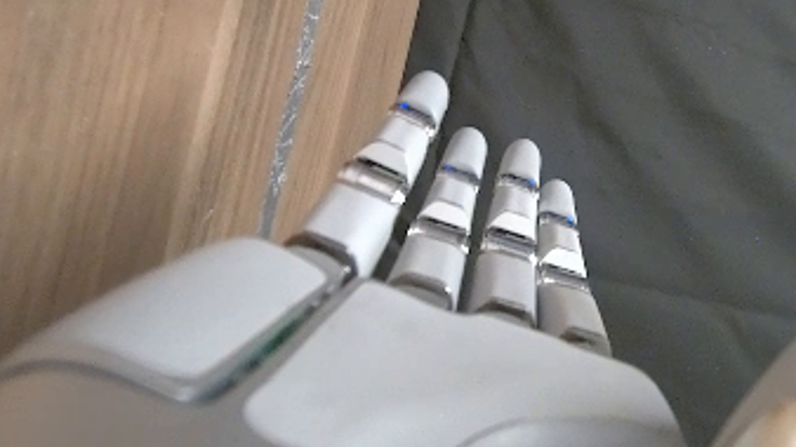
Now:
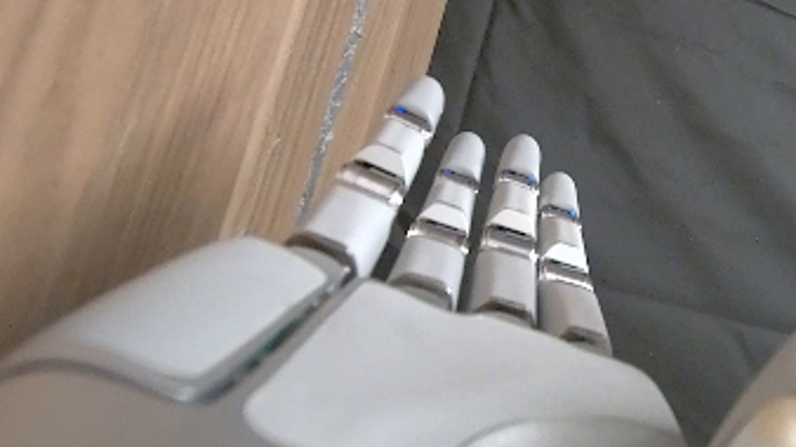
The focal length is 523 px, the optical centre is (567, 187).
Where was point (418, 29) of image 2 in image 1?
[387, 26]
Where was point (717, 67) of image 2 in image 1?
[715, 42]
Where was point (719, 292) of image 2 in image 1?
[713, 279]
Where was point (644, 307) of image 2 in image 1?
[640, 297]
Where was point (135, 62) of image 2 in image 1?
out of view
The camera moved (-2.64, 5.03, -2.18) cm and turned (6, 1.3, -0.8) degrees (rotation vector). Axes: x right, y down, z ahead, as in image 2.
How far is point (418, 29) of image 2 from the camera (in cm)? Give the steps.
In image 1: (387, 26)
Lens distortion: small, but non-square pixels can throw off triangulation
Depth by eye ≈ 47.2 cm
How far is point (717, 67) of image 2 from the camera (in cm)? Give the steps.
In image 1: (715, 42)
Lens distortion: small, but non-square pixels can throw off triangulation
Depth by eye ≈ 66.7 cm
